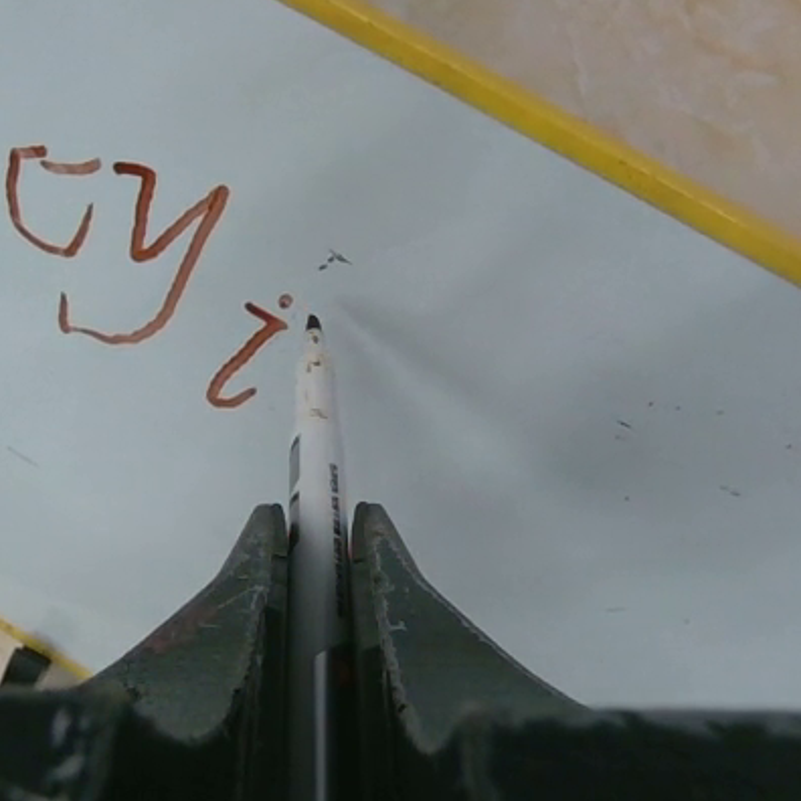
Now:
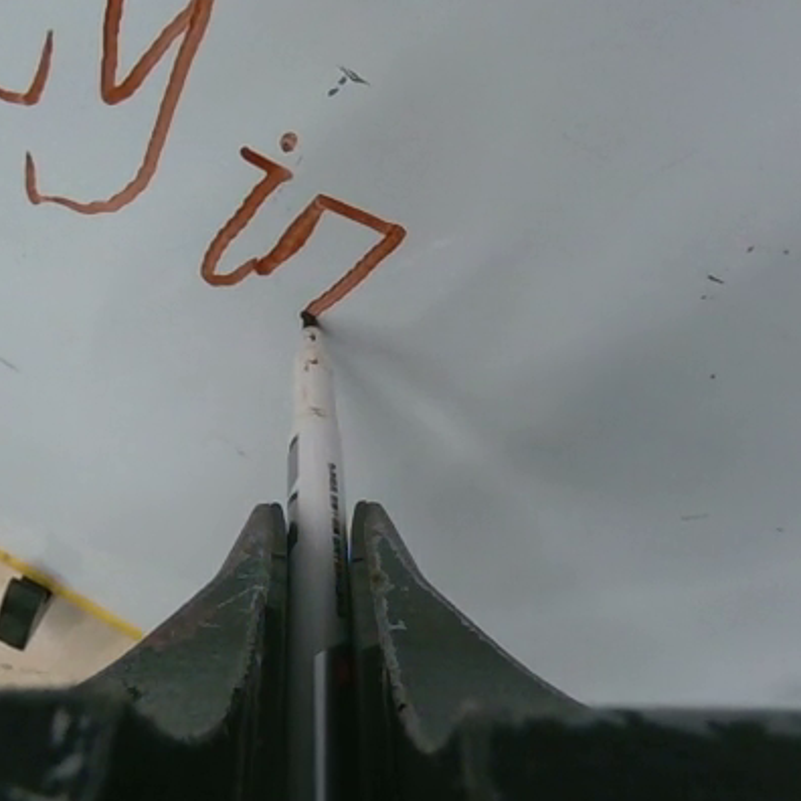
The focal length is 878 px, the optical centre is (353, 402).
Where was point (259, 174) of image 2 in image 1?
[260, 324]
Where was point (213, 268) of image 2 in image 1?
[217, 393]
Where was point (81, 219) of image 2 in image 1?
[105, 347]
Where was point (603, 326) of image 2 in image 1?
[538, 456]
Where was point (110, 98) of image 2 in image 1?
[137, 257]
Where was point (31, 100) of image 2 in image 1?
[69, 253]
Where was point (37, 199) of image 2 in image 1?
[67, 329]
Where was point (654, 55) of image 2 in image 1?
[573, 260]
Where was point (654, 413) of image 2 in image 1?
[580, 525]
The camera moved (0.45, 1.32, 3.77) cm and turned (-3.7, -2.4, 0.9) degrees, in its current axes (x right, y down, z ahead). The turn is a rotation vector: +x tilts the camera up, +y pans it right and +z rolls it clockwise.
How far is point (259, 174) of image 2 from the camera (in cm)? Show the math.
Same point in image 1: (260, 324)
Lens distortion: small
Without the rotation = (260, 324) rotated by (3.7, 2.4, -0.9) degrees = (295, 268)
Disparity in y = 268 - 174 = 94 px
Pixels from centre = 268 - 402 = -134 px
Depth = (focal length * move down - pixels from centre * move ahead) / disparity = (878 * 1.32 - (-134) * 3.77) / 94 = (1158.96 - (-505.18)) / 94 = 1664.14 / 94 = 17.7 cm
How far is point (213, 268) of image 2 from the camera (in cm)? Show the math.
Same point in image 1: (217, 393)
Lens distortion: small
Without the rotation = (217, 393) rotated by (3.7, 2.4, -0.9) degrees = (254, 338)
Disparity in y = 338 - 268 = 70 px
Pixels from centre = 338 - 402 = -64 px
Depth = (focal length * move down - pixels from centre * move ahead) / disparity = (878 * 1.32 - (-64) * 3.77) / 70 = (1158.96 - (-241.28)) / 70 = 1400.24 / 70 = 20.0 cm
